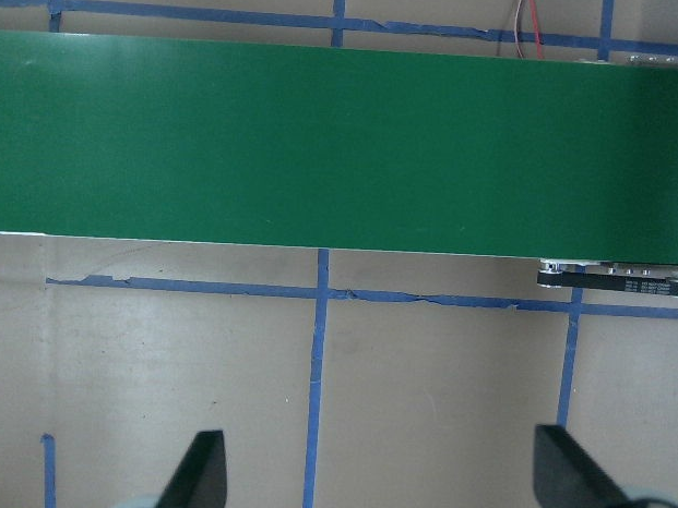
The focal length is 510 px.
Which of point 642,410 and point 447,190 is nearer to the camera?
point 447,190

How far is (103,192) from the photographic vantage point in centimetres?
38.3

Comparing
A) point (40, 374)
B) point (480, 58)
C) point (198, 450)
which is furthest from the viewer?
point (40, 374)

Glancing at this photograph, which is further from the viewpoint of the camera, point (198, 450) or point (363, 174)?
point (363, 174)

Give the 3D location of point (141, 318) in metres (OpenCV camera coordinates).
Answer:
(-0.182, 0.060, 0.468)

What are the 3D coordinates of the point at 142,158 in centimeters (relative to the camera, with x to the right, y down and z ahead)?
(-14.8, -7.2, 38.2)

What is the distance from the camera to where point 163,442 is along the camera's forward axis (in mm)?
482

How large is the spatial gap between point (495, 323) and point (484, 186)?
15.0cm

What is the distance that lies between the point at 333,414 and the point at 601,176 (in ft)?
1.023

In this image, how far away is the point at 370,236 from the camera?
1.283ft

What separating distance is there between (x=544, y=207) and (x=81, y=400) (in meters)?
0.444

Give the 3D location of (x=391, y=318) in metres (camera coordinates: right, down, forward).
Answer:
(0.049, 0.061, 0.474)

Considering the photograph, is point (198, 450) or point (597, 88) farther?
point (597, 88)

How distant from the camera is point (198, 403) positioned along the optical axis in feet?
1.571

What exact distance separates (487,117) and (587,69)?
83mm

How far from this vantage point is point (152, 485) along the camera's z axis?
0.487 metres

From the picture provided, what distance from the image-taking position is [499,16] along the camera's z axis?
0.445 metres

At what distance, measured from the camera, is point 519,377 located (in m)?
0.484

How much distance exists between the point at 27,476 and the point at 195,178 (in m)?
0.346

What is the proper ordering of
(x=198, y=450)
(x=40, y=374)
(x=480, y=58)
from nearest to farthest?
(x=198, y=450)
(x=480, y=58)
(x=40, y=374)

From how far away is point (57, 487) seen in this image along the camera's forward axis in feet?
1.590

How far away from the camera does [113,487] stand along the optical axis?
0.486m

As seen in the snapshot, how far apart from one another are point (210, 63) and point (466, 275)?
28.4cm
